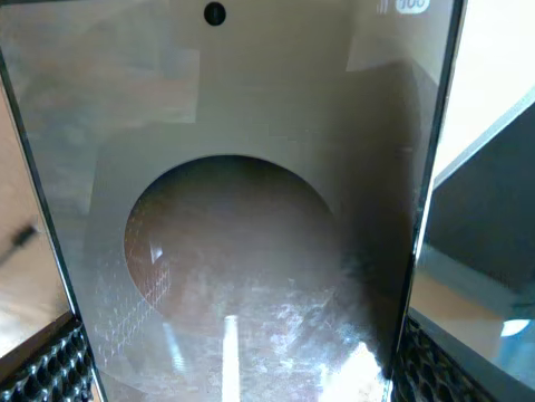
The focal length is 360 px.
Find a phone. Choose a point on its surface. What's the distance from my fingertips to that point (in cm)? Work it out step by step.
Where the fingertips would meet: at (233, 330), depth ≈ 9.5 cm
Phone: at (227, 122), depth ≈ 6.5 cm
Ahead = object depth - fingertip depth = 6.5 - 9.5 = -3.0 cm
Right of the fingertips ≈ -0.1 cm
Down from the fingertips ≈ -4.8 cm
Total distance = √(ahead² + right² + down²) = √((-3.0)² + (-0.1)² + (-4.8)²) = 5.7 cm
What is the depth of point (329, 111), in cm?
6.3
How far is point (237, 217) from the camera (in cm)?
7.3
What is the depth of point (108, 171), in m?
0.071
